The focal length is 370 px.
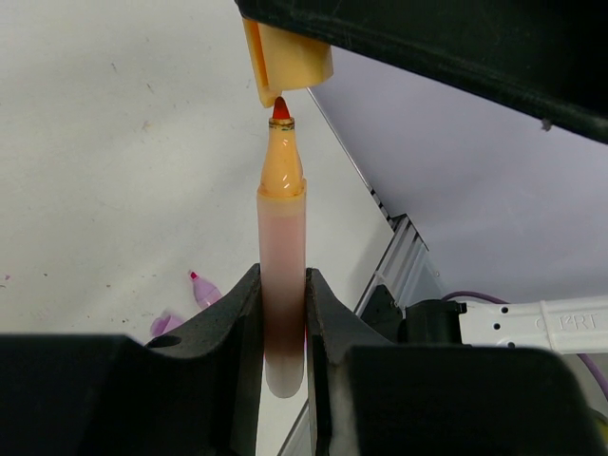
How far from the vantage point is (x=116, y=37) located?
1.223ft

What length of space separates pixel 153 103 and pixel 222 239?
0.16 m

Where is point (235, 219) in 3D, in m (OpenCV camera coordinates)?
(-0.075, -0.012, 0.417)

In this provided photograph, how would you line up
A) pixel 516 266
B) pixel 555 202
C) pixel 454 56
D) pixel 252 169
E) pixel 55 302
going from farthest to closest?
pixel 516 266 → pixel 555 202 → pixel 252 169 → pixel 55 302 → pixel 454 56

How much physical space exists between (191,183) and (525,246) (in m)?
0.56

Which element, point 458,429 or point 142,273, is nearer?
point 458,429

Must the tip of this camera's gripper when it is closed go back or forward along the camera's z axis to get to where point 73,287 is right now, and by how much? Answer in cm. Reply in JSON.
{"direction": "forward", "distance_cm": 13.6}

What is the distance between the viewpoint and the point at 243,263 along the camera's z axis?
0.41 m

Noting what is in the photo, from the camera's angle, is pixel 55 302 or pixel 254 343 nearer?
pixel 254 343

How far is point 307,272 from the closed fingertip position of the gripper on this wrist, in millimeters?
16

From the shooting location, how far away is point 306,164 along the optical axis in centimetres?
54.0

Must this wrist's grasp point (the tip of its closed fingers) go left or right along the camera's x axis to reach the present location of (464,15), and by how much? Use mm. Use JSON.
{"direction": "right", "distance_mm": 37}

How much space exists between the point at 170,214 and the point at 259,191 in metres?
0.28

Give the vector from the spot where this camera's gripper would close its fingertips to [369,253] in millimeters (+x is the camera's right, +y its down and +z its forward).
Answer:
(112, 19, 446)

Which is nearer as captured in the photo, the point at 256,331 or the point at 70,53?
the point at 256,331

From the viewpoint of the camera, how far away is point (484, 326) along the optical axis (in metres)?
0.40

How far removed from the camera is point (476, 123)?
1.849ft

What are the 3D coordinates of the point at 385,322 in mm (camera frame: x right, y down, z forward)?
(114, 127, 514)

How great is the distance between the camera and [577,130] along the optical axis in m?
0.07

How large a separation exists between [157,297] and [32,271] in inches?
3.78

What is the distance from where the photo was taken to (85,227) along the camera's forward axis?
0.993ft

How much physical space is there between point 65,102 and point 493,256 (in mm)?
678

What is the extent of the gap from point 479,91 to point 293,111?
0.51m

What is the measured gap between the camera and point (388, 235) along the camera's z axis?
0.65 metres

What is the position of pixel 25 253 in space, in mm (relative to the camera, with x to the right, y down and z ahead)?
(-203, 17, 269)

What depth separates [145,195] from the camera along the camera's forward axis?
1.146 ft

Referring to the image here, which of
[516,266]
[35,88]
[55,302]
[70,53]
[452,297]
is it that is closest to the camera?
[55,302]
